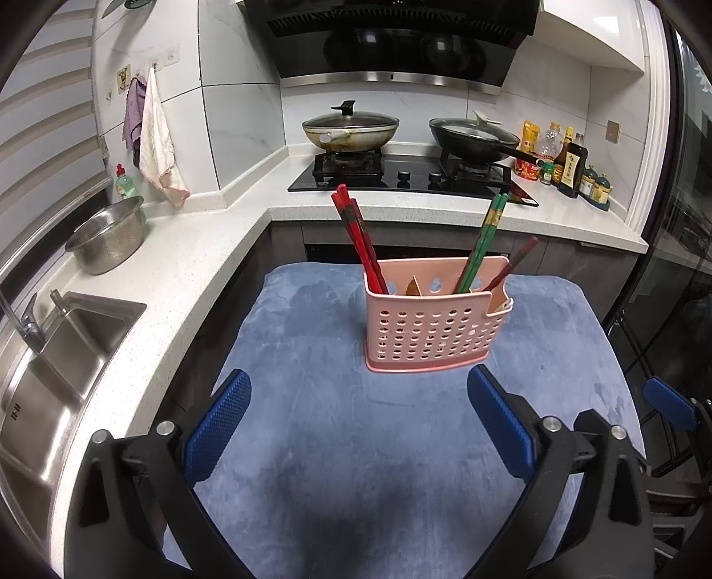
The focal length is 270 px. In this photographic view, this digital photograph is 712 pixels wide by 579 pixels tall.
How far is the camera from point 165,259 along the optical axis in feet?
1.643

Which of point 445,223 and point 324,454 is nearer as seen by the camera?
point 324,454

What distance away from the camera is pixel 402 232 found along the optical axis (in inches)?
27.44

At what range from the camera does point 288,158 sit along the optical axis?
1073 mm

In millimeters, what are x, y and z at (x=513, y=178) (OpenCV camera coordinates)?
(620, -438, 894)

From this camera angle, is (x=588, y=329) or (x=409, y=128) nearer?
(x=588, y=329)

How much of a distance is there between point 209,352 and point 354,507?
37.1 cm

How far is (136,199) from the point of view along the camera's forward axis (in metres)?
0.560

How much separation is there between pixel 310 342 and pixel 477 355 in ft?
0.834

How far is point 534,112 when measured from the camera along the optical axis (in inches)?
33.20

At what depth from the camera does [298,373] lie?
37.3 cm

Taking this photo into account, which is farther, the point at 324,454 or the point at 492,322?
the point at 492,322

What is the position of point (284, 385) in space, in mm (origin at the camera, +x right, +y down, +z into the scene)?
(-101, 134, 356)

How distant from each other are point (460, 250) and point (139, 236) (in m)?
0.883

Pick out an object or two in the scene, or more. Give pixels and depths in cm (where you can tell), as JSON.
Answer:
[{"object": "black gas hob", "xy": [400, 176], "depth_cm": 73.6}, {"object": "blue plush mat", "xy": [311, 401], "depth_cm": 33.9}, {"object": "steel colander", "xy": [109, 236]}, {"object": "pink perforated utensil holder", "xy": [427, 320], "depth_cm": 29.7}]

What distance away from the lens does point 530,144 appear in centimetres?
91.2

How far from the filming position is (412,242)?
0.713m

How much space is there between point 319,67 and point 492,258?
0.984 m
